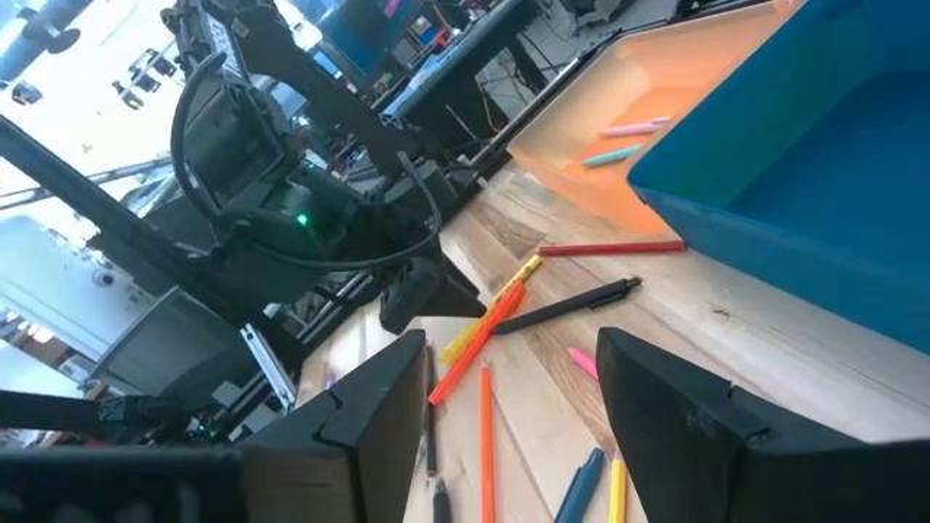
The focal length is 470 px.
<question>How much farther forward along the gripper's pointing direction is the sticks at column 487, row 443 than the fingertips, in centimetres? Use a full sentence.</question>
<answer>Along where the gripper points, the separation between its tips and the sticks at column 487, row 443 is 17.0 centimetres.</answer>
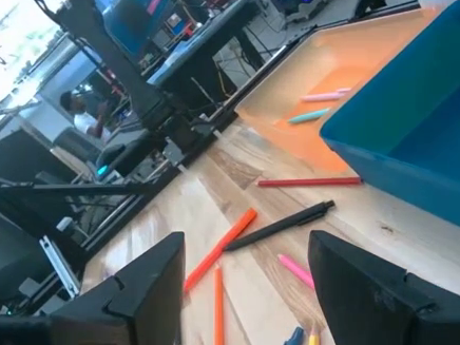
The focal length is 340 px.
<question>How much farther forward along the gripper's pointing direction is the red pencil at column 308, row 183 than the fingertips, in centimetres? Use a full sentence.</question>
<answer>Along where the gripper points, the separation between its tips and the red pencil at column 308, row 183 is 27.3 centimetres.</answer>
